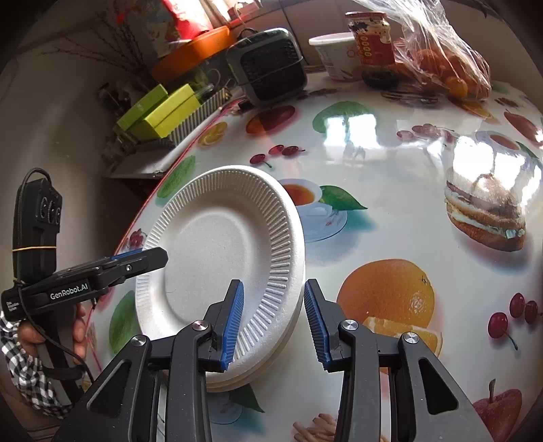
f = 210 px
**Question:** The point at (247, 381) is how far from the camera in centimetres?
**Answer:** 10.2 centimetres

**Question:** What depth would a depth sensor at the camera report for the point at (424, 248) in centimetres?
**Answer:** 11.4 centimetres

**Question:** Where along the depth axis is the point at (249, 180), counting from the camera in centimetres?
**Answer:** 15.5 centimetres

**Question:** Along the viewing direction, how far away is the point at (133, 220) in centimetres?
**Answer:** 31.0 centimetres

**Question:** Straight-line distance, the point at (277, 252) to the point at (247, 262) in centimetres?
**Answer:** 2.8 centimetres

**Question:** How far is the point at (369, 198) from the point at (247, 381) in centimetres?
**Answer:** 15.8 centimetres

